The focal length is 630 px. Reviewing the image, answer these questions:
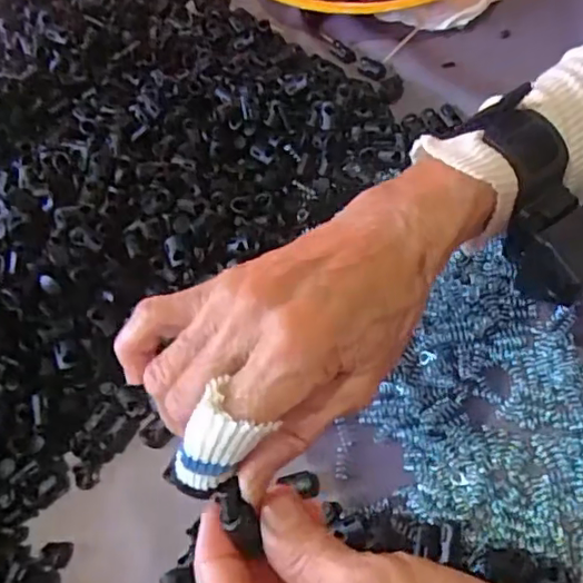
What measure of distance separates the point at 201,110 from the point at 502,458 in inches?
12.21

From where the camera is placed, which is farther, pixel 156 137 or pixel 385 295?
pixel 156 137

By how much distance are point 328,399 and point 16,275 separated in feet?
0.806

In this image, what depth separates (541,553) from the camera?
12.43 inches

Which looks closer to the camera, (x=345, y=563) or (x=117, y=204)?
(x=345, y=563)

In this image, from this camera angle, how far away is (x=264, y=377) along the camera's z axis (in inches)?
8.35

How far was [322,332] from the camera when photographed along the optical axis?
8.42 inches

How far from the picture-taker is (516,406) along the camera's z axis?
1.155ft

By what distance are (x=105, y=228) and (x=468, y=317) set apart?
0.745 ft

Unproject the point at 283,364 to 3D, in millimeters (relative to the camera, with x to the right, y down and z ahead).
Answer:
(-2, 23, 210)

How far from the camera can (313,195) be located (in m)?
0.428

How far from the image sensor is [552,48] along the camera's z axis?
0.466 meters

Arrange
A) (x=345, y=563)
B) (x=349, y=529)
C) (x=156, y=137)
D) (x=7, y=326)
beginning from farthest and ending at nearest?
(x=156, y=137), (x=7, y=326), (x=349, y=529), (x=345, y=563)

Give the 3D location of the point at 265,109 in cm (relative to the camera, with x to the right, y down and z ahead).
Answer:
(-1.7, -12.8, 43.9)

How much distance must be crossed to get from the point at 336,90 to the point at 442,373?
210 millimetres

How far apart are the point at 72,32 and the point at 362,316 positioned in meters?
0.395

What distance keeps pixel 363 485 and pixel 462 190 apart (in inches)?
7.11

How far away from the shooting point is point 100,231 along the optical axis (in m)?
0.400

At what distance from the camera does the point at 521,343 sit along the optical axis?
0.365 meters

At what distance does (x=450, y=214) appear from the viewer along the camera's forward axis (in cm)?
25.2

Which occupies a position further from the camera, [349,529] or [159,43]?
[159,43]

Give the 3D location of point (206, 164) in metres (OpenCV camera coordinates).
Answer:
(-0.056, -0.088, 0.433)

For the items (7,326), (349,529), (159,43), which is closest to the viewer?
(349,529)
